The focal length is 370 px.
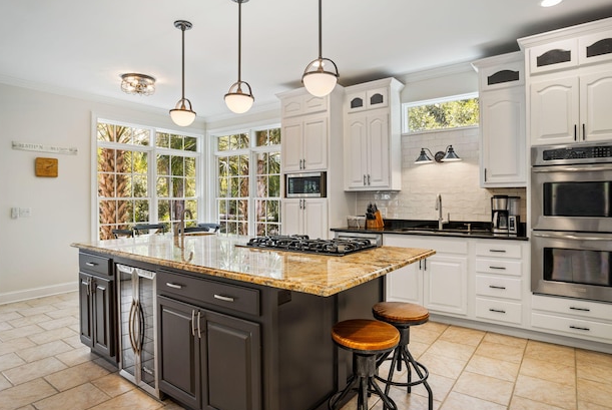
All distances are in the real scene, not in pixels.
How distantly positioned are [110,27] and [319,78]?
7.39 feet

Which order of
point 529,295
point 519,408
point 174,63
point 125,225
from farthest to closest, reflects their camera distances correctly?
point 125,225, point 174,63, point 529,295, point 519,408

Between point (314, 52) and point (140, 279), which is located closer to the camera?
point (140, 279)

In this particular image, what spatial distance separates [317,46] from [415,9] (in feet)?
3.51

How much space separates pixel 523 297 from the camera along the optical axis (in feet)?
11.0

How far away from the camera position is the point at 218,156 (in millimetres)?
6981

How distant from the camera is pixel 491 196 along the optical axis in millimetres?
4027

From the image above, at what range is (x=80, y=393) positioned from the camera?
2483 mm

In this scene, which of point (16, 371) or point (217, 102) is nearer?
point (16, 371)

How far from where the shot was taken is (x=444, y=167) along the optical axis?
431 centimetres

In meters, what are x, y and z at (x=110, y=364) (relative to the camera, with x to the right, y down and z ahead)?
(-1.54, 1.25, 2.91)

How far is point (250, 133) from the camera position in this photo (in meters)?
6.38

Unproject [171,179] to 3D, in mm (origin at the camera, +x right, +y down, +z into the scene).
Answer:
(-2369, -442, 6538)

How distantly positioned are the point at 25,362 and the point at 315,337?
2545mm

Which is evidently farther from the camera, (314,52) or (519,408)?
(314,52)

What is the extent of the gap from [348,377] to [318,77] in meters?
1.89

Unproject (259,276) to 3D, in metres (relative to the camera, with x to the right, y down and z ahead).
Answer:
(-0.21, 0.32, 1.67)

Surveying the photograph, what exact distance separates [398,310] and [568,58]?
2.69 meters

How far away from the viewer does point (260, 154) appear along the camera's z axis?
6.36 m

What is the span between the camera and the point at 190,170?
6885 millimetres

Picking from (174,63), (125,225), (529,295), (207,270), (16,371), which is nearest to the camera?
(207,270)

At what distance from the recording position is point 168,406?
2316mm

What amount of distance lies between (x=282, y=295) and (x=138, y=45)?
3.20 meters
